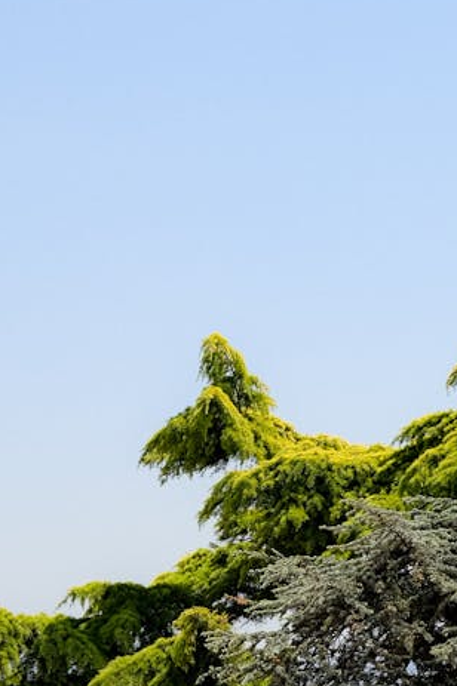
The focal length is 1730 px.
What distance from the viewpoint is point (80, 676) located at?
833 inches

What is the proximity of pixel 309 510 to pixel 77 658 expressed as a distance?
11.1 ft

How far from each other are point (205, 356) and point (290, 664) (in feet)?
31.3

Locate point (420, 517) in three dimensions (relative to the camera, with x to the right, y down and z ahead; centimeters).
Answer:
(170, 155, 1522)

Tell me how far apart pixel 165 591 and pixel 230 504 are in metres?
1.47

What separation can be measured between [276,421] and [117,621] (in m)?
4.33

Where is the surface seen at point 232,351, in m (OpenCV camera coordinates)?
(0.05, 0.13, 24.21)

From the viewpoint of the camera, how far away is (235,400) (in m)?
24.4

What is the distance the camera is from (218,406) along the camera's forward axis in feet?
75.4

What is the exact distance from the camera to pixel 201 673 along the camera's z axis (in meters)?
18.0

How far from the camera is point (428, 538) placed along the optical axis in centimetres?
1443

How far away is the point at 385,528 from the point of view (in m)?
14.7

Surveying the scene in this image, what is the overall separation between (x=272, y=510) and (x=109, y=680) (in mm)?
3205

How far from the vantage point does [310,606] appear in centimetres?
1481

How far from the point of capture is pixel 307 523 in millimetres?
20455

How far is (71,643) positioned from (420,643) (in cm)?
712

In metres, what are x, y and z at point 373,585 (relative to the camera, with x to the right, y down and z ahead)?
(1.25, 2.09, 14.79)

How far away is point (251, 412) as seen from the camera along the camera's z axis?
78.9 ft
